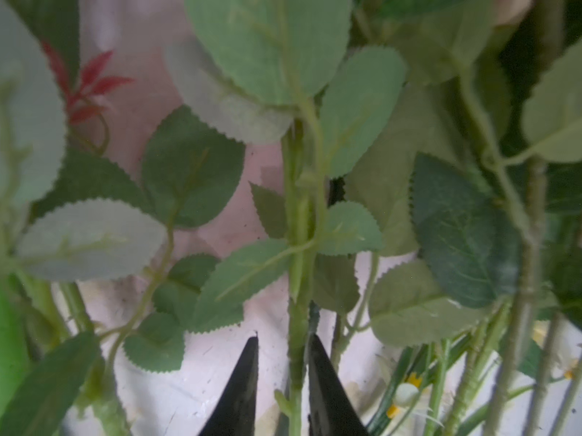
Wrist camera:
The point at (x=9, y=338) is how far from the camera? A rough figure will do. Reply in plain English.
Maybe 7 centimetres.
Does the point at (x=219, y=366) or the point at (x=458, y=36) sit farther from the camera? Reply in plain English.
The point at (x=219, y=366) is the more distant one.
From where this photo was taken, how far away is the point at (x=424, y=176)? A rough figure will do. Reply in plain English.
About 8 centimetres.
